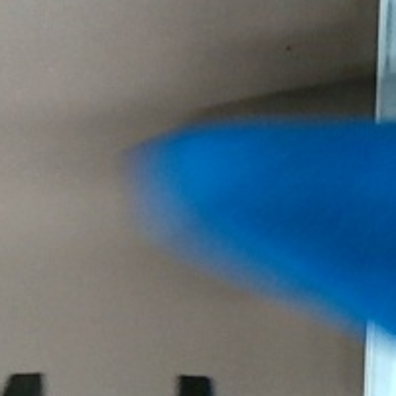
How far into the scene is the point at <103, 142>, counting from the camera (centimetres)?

It's 34.1 cm away.

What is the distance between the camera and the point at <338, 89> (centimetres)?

33.6 cm, roughly.

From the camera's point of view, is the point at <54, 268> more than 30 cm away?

Yes

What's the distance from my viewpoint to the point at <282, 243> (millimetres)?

About 288 mm.

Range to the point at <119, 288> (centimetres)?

I'd say 37.0 cm.

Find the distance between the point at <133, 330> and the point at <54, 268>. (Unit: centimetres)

approx 5.0 cm

